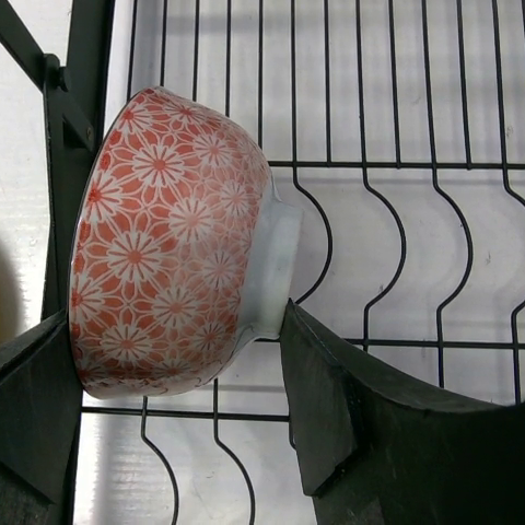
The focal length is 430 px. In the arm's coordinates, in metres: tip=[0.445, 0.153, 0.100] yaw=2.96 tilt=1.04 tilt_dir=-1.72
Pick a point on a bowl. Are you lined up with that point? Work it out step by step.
Bowl: pixel (170, 242)
Spot straight below the gripper: (184, 313)
Error right in the picture ≈ 0.001 m
Error up in the picture ≈ 0.016 m
Picture right, in the arm's axes = (cos(yaw), sin(yaw)) = (cos(2.96), sin(2.96)) = (-0.984, 0.181)
Picture up, in the arm's axes = (-sin(yaw), cos(yaw)) = (-0.181, -0.984)
Move = error right * picture right + error up * picture up = 0.001 * (-0.984, 0.181) + 0.016 * (-0.181, -0.984) = (-0.004, -0.016) m
New position = tip + move = (0.445, 0.153) + (-0.004, -0.016) = (0.441, 0.137) m
Distance to move = sqrt((-0.004)^2 + (-0.016)^2) = 0.016 m
Lined up (within 0.02 m)? 0.016 < 0.02, so yes
